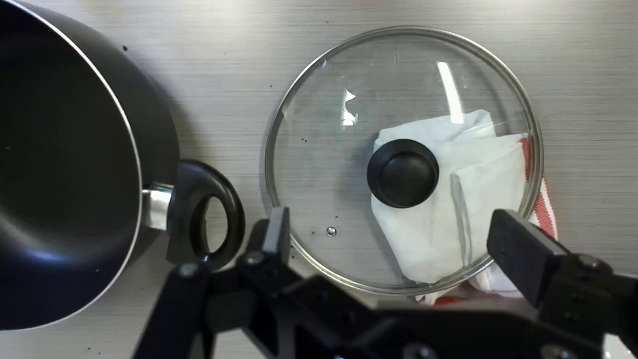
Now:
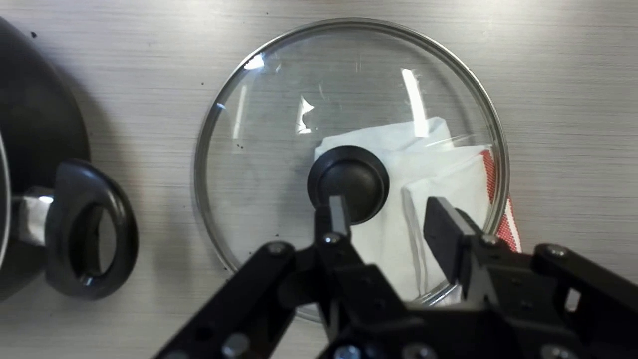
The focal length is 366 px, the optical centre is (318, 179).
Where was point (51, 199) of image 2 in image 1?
[171, 192]
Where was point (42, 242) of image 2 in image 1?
[163, 227]
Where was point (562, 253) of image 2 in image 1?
on the gripper
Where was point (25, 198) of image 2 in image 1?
[149, 191]
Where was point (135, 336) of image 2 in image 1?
hidden
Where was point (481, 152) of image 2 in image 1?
[520, 140]
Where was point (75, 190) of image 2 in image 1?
[194, 184]
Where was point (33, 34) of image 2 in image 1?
[124, 47]
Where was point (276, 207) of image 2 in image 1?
[335, 192]
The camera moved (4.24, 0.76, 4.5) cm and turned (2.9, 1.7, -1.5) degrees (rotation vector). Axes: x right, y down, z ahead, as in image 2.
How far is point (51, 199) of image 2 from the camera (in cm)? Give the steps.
In image 1: (171, 192)
Lens distortion: small
Corrected for the turn = (171, 192) rotated by (-2.9, -1.7, 1.5) degrees = (157, 207)
Parallax in x = 157 - 51 = 106 px
Pixels from centre = 157 - 318 = -161 px
Depth = (focal length * move right - pixels from centre * move ahead) / parallax = (366 * 4.24 - (-161) * 4.5) / 106 = (1551.84 - (-724.5)) / 106 = 2276.34 / 106 = 21.5 cm
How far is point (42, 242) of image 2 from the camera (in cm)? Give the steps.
In image 1: (163, 227)
Lens distortion: small
Corrected for the turn = (163, 227) rotated by (-2.9, -1.7, 1.5) degrees = (147, 242)
Parallax in x = 147 - 42 = 105 px
Pixels from centre = 147 - 318 = -171 px
Depth = (focal length * move right - pixels from centre * move ahead) / parallax = (366 * 4.24 - (-171) * 4.5) / 105 = (1551.84 - (-769.5)) / 105 = 2321.34 / 105 = 22.1 cm
